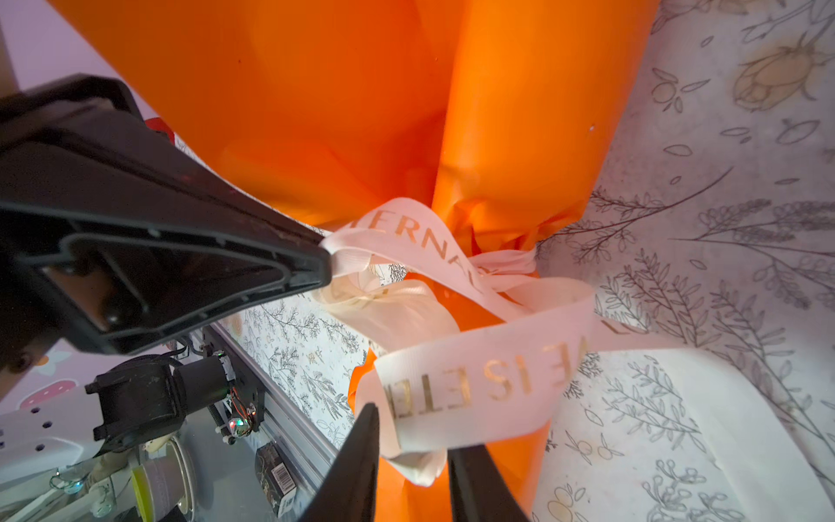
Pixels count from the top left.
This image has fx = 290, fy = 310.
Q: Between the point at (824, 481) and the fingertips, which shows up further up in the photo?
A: the fingertips
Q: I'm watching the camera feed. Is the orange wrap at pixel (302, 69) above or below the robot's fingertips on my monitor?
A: above
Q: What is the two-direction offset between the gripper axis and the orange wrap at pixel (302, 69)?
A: left by 0.041 metres and up by 0.096 metres
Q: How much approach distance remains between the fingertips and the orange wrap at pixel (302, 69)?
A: 0.070 metres
